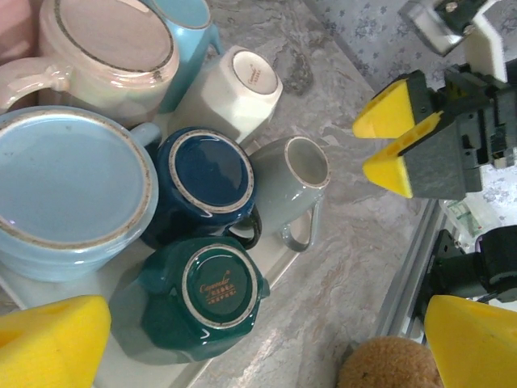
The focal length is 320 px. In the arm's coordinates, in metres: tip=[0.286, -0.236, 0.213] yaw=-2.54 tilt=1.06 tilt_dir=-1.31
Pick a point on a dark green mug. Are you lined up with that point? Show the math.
Dark green mug: at (202, 295)
Spot straight below the gripper: (170, 339)
Offset right in the image ≈ 0.010 m
Offset up in the image ≈ 0.021 m
Image right, in the arm's axes = (cos(yaw), sin(yaw)) = (cos(-2.54), sin(-2.54)) = (-0.824, -0.566)
Image up, in the arm's axes = (-sin(yaw), cos(yaw)) = (0.566, -0.824)
Move = offset right × image right + offset up × image up = 0.010 × (-0.824, -0.566) + 0.021 × (0.566, -0.824) = (0.004, -0.023) m
Goal = tip + move = (0.286, -0.236) + (0.004, -0.023) = (0.290, -0.259) m
Distance to move = √(0.004² + (-0.023)²) = 0.023 m
Lined up (within 0.02 m)? 0.023 ≥ 0.02, so no
